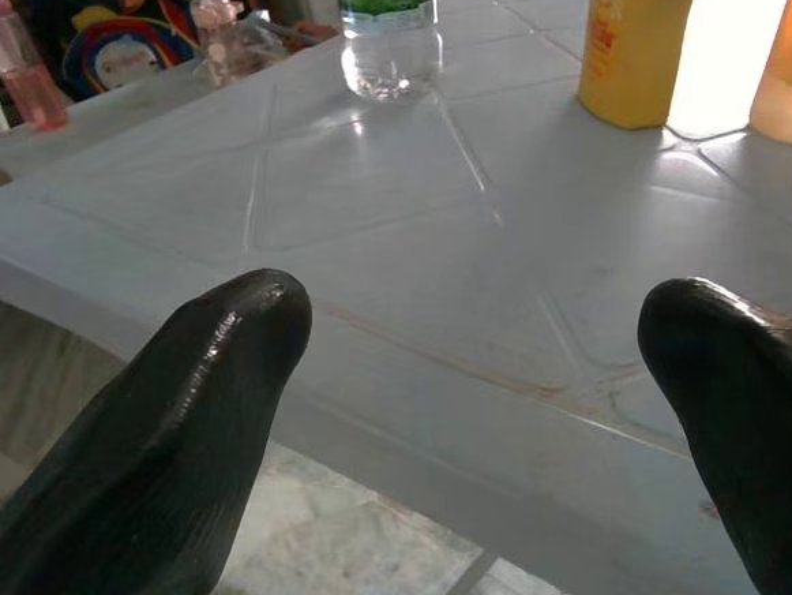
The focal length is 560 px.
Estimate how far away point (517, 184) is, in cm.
26.2
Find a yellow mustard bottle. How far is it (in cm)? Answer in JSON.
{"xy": [637, 27], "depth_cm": 27.6}
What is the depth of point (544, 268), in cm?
21.2
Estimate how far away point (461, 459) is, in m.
0.15
